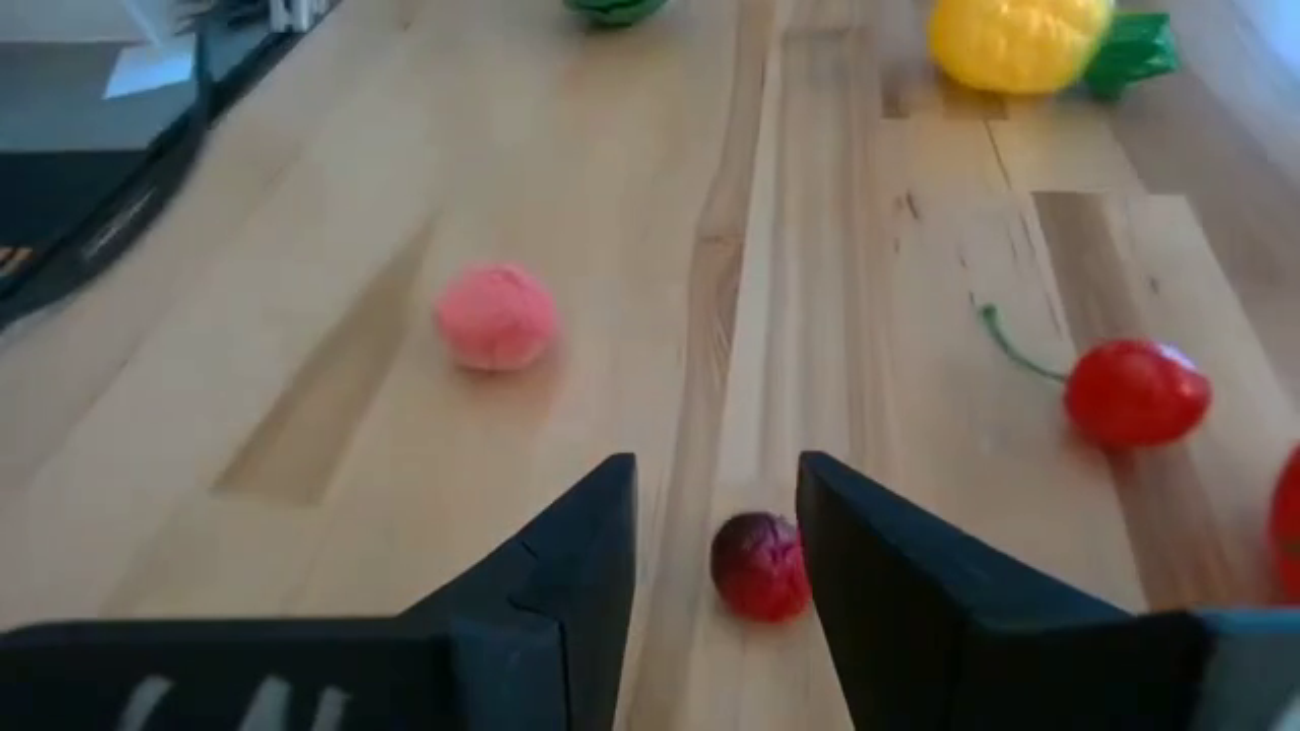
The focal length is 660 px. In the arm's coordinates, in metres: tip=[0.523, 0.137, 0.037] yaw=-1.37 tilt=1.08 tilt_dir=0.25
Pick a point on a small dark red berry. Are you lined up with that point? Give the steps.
Small dark red berry: at (760, 565)
Going straight down, the gripper lands at: (724, 546)
Offset right in the picture ≈ 0.006 m
Offset up in the picture ≈ -0.004 m
Picture right, in the arm's axes = (cos(yaw), sin(yaw)) = (cos(-1.37), sin(-1.37)) = (0.199, -0.980)
Picture up, in the arm's axes = (-sin(yaw), cos(yaw)) = (0.980, 0.199)
Move = offset right × picture right + offset up × picture up = 0.006 × (0.199, -0.980) + (-0.004) × (0.980, 0.199) = (-0.003, -0.007) m
Target = tip + move = (0.523, 0.137) + (-0.003, -0.007) = (0.520, 0.130) m
Length of the move = √((-0.003)² + (-0.007)²) = 0.008 m
Lined up (within 0.02 m)? 0.008 < 0.02, so yes
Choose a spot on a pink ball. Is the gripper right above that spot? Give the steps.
Pink ball: at (496, 317)
Going straight down, the gripper lands at: (724, 546)
Offset right in the picture ≈ -0.053 m
Offset up in the picture ≈ 0.057 m
Picture right, in the arm's axes = (cos(yaw), sin(yaw)) = (cos(-1.37), sin(-1.37)) = (0.199, -0.980)
Picture up, in the arm's axes = (-sin(yaw), cos(yaw)) = (0.980, 0.199)
Move = offset right × picture right + offset up × picture up = -0.053 × (0.199, -0.980) + 0.057 × (0.980, 0.199) = (0.045, 0.063) m
Target = tip + move = (0.523, 0.137) + (0.045, 0.063) = (0.568, 0.200) m
Length of the move = √(0.045² + 0.063²) = 0.077 m
Lined up (within 0.02 m)? 0.077 ≥ 0.02, so no
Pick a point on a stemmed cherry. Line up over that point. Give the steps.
Stemmed cherry: at (1134, 390)
Going straight down, the gripper lands at: (724, 546)
Offset right in the picture ≈ 0.088 m
Offset up in the picture ≈ 0.029 m
Picture right, in the arm's axes = (cos(yaw), sin(yaw)) = (cos(-1.37), sin(-1.37)) = (0.199, -0.980)
Picture up, in the arm's axes = (-sin(yaw), cos(yaw)) = (0.980, 0.199)
Move = offset right × picture right + offset up × picture up = 0.088 × (0.199, -0.980) + 0.029 × (0.980, 0.199) = (0.046, -0.080) m
Target = tip + move = (0.523, 0.137) + (0.046, -0.080) = (0.569, 0.057) m
Length of the move = √(0.046² + (-0.080)²) = 0.092 m
Lined up before moving (within 0.02 m)? 0.092 ≥ 0.02, so no
